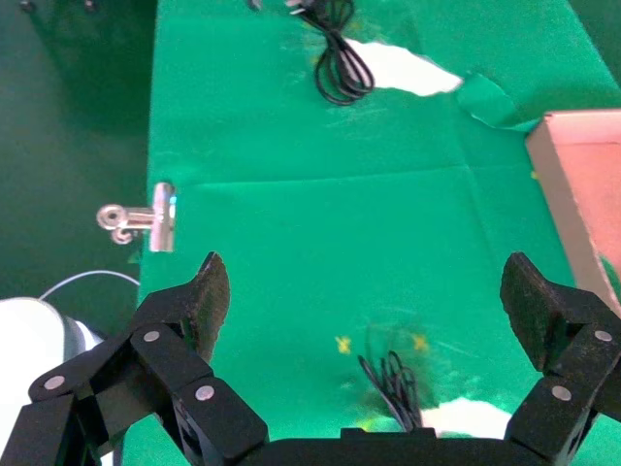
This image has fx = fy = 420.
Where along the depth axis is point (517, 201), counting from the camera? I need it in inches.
17.2 inches
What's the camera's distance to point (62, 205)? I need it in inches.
47.2 inches
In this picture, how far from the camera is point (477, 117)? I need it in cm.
48.8 centimeters
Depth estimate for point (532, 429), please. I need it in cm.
6.9 centimeters
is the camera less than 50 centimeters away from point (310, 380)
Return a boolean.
true
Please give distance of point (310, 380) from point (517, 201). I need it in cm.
28.2 centimeters
